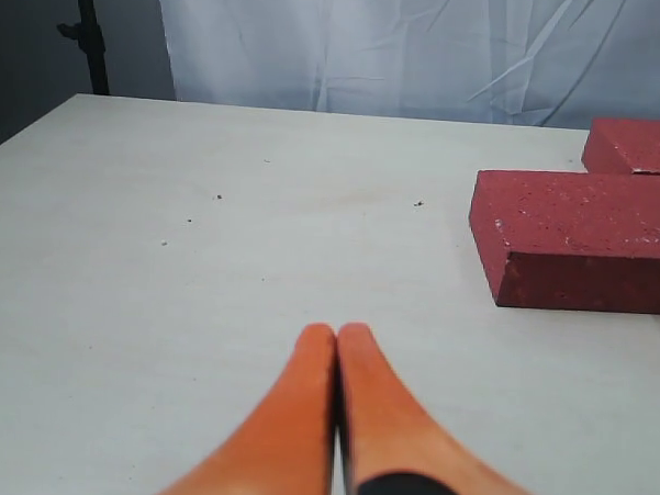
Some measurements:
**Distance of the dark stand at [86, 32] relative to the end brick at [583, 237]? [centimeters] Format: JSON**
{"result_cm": 65.1}

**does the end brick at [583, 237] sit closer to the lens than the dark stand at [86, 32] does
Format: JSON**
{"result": true}

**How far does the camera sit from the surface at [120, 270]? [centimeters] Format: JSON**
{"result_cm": 41.5}

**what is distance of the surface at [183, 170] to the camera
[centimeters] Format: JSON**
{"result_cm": 54.8}

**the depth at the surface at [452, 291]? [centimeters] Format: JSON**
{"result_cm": 40.4}

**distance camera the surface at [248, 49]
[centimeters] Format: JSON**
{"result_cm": 70.5}

